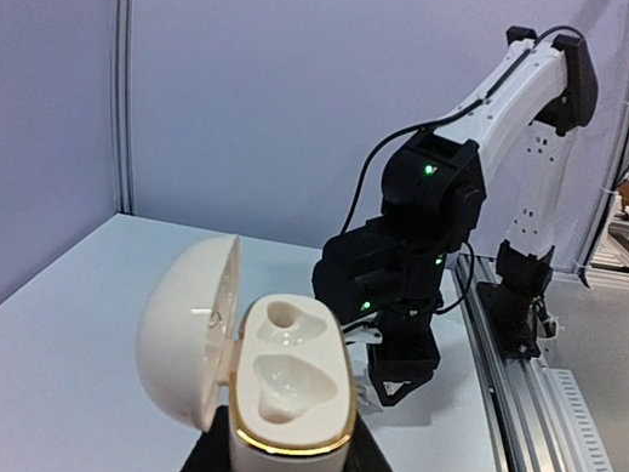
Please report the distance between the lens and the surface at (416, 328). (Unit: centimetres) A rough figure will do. About 39 centimetres.
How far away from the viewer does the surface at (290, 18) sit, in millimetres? About 670 millimetres.
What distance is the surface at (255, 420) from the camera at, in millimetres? About 65 millimetres.
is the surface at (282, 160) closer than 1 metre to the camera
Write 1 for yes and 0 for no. 1
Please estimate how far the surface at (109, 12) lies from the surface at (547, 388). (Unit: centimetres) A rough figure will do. About 99 centimetres.
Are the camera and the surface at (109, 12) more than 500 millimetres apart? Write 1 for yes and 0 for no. 1
